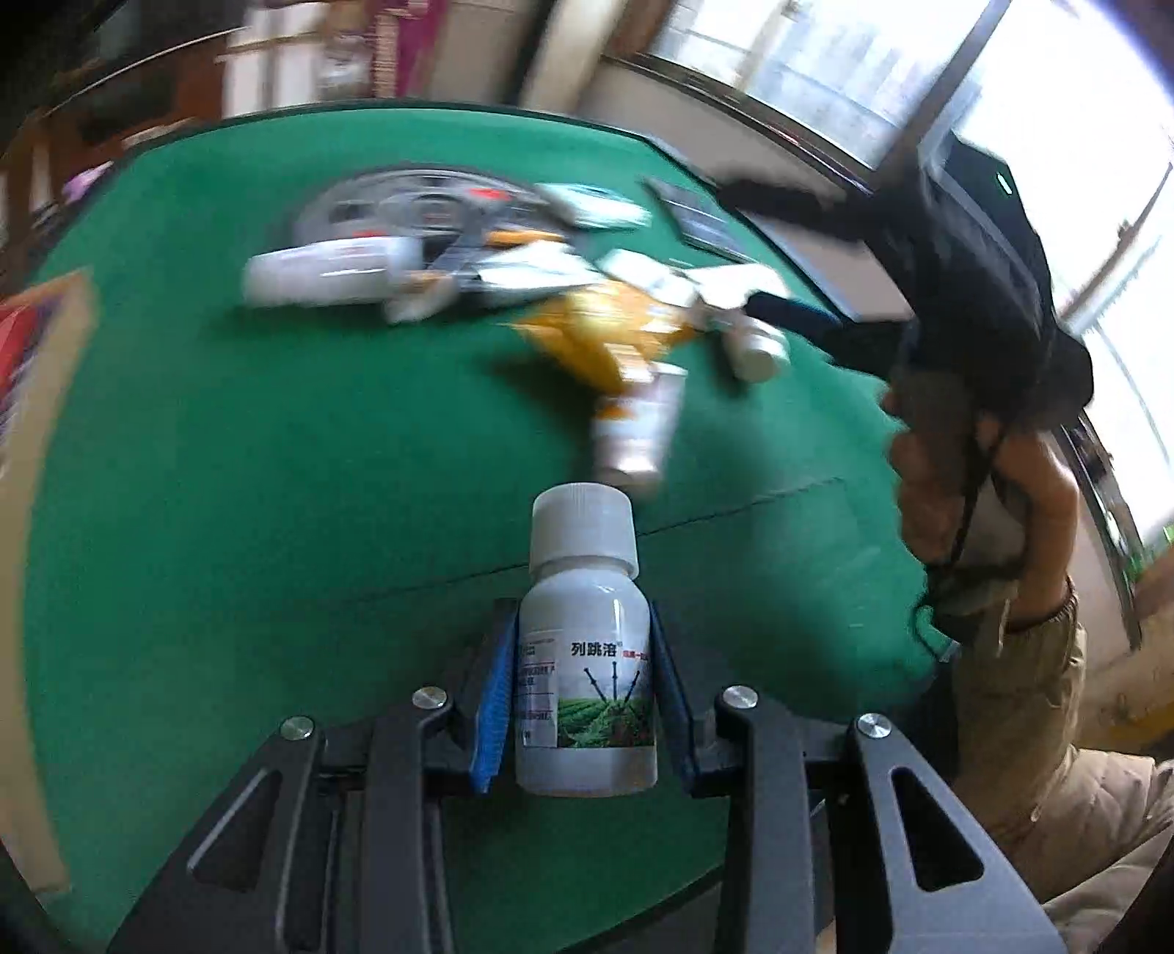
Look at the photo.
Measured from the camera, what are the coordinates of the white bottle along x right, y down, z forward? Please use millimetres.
0, 36, 93
